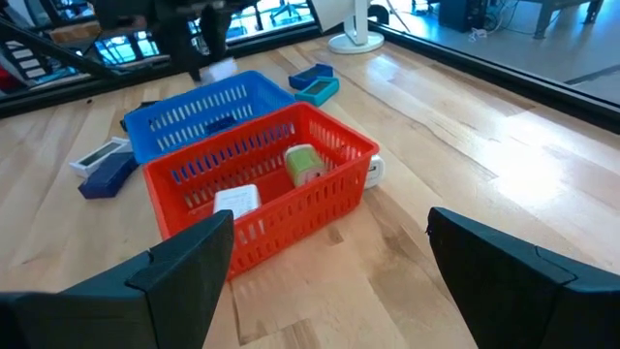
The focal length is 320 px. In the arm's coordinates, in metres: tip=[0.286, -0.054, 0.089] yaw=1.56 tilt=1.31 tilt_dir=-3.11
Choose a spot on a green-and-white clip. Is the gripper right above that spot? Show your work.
Green-and-white clip: at (302, 162)
Spot straight below the gripper: below the picture
Offset right in the picture ≈ -0.030 m
Offset up in the picture ≈ 0.152 m
Picture right, in the arm's axes = (cos(yaw), sin(yaw)) = (cos(1.56), sin(1.56)) = (0.011, 1.000)
Picture up, in the arm's axes = (-sin(yaw), cos(yaw)) = (-1.000, 0.011)
Move = offset right * picture right + offset up * picture up = -0.030 * (0.011, 1.000) + 0.152 * (-1.000, 0.011) = (-0.152, -0.028) m
Goal = tip + move = (0.286, -0.054) + (-0.152, -0.028) = (0.134, -0.082) m
Distance to move = sqrt((-0.152)^2 + (-0.028)^2) = 0.155 m
Lined up (within 0.02 m)? 0.155 >= 0.02, so no
